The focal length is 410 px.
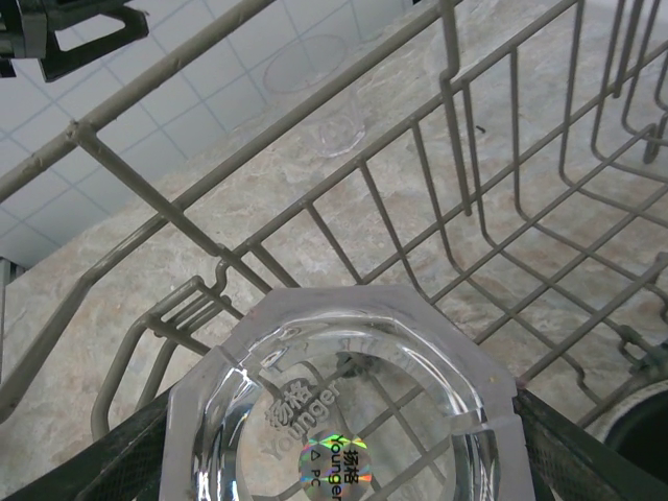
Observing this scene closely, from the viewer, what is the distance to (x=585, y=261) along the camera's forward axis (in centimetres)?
28.0

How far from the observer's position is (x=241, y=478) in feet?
0.267

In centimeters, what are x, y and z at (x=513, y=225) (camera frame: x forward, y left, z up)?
(31.3, -13.5, 1.9)

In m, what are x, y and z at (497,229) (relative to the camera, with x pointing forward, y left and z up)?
(0.317, -0.124, 0.017)

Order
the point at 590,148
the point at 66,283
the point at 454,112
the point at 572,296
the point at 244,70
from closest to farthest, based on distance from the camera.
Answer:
the point at 454,112 < the point at 572,296 < the point at 590,148 < the point at 66,283 < the point at 244,70

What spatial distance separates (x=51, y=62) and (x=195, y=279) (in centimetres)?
20.8

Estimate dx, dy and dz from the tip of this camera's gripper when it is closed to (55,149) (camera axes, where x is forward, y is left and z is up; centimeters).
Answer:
(0.9, 7.4, 6.1)

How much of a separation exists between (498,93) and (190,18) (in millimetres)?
356

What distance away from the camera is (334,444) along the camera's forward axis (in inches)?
3.13

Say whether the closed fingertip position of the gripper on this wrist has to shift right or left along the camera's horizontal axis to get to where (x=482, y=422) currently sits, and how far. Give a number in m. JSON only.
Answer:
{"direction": "right", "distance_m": 0.024}

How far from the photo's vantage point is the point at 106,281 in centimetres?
44.3

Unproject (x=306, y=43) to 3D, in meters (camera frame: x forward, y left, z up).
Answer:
(0.394, 0.031, 0.202)

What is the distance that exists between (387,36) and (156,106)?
306mm

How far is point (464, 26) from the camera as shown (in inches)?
18.51

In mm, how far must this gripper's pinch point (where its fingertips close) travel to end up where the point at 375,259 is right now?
248

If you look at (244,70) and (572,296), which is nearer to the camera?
(572,296)

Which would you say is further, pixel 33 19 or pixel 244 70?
pixel 244 70

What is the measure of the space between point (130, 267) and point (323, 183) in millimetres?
346

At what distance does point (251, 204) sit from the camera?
0.431m

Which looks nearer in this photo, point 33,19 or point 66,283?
point 33,19

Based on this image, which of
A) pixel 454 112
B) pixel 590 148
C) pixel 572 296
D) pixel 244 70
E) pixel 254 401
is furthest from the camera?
pixel 244 70

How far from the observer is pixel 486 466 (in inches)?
2.80

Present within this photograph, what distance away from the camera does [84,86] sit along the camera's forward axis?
461 mm

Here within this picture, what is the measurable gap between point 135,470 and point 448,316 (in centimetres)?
26.0

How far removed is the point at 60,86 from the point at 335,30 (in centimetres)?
35.0

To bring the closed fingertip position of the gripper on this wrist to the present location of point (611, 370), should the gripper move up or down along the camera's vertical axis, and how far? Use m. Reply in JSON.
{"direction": "down", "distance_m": 0.036}

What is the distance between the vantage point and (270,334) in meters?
0.089
